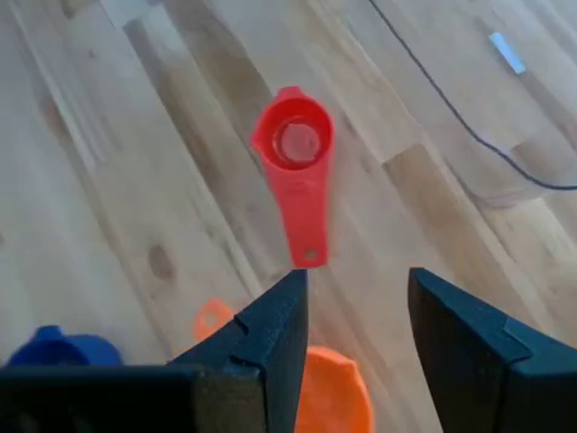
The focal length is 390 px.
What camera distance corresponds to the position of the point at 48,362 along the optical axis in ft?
1.012

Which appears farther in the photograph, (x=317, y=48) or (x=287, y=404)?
(x=317, y=48)

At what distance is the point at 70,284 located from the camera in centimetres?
34.9

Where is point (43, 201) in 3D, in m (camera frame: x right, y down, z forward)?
(-0.218, -0.013, 0.369)

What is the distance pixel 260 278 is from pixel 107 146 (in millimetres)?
187

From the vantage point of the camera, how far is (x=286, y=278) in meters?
0.095

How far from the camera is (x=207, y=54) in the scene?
0.365 meters

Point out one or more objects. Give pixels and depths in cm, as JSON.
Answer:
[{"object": "small red plastic scoop", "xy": [293, 168], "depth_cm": 30.4}]

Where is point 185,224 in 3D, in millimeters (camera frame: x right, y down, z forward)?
(-86, 7, 339)

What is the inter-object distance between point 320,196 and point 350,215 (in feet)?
0.110

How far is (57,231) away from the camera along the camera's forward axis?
0.361 metres

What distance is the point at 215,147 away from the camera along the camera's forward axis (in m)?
0.346

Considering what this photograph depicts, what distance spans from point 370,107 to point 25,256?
0.328 m

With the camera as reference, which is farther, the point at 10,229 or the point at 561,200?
the point at 10,229

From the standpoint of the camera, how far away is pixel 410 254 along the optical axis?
0.976 feet

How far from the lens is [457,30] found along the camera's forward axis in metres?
0.321

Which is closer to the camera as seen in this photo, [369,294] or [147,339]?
[369,294]

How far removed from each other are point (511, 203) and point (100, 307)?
345 millimetres
